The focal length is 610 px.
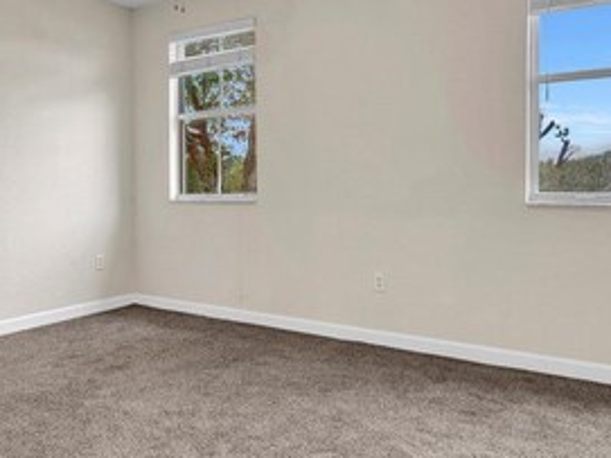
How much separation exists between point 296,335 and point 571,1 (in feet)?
9.15

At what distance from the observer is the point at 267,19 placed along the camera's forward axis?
15.5ft

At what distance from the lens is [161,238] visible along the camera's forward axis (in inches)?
215

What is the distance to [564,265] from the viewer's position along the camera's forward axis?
12.6ft

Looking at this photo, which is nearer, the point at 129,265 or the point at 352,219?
the point at 352,219

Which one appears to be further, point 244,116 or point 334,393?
point 244,116

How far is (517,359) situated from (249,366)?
1.62 metres

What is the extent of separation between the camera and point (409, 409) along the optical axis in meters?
3.22

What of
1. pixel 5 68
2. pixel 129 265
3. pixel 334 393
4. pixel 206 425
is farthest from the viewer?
pixel 129 265

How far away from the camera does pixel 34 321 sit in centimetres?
461

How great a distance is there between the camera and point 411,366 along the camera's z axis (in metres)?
3.95

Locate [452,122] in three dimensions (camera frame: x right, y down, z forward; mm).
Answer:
(903, -690, 4078)

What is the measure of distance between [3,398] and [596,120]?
3621 millimetres

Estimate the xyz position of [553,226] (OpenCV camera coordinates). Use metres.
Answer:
(1.40, -0.03, 3.84)

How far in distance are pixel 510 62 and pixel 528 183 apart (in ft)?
2.43

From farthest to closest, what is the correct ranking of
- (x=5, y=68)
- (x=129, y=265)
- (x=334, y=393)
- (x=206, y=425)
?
(x=129, y=265) → (x=5, y=68) → (x=334, y=393) → (x=206, y=425)

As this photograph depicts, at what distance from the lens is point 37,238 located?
4.64 meters

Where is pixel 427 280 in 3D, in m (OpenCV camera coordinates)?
(0.77, 0.33, 4.26)

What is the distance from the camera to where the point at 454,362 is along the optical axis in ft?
13.4

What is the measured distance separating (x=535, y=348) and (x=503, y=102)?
1482 millimetres

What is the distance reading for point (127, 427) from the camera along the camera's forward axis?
2.80 m

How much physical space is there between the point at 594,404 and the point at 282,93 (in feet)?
9.26
